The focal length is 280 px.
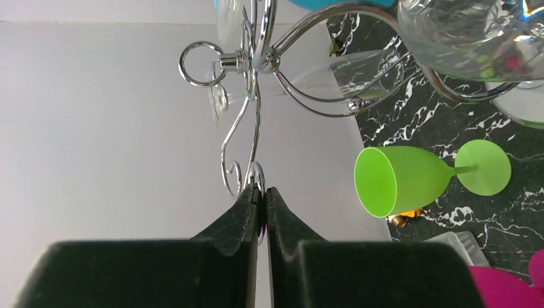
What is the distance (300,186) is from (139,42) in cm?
48.0

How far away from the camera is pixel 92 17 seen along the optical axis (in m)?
0.603

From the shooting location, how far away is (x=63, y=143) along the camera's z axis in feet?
1.707

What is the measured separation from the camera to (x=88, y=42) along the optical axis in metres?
0.595

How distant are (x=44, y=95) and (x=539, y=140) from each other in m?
0.784

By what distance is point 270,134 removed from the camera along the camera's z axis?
1.999 feet

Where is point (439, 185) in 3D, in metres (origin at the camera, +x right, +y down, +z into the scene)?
(0.197, 0.032, 0.314)

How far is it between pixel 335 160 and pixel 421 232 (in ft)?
0.717

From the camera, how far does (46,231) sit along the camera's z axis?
0.469 meters

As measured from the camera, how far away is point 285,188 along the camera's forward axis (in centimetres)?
57.4

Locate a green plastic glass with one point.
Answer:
(410,176)

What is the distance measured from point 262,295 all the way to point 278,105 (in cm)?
39.4

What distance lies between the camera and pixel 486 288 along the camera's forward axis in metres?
0.236

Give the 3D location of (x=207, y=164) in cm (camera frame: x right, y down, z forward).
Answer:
(-12.0, 1.6, 56.1)

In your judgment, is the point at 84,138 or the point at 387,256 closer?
the point at 387,256

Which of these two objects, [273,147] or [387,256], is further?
[273,147]

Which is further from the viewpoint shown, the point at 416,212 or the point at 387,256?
the point at 416,212

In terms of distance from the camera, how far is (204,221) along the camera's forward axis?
0.523 m

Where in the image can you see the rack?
(255, 174)
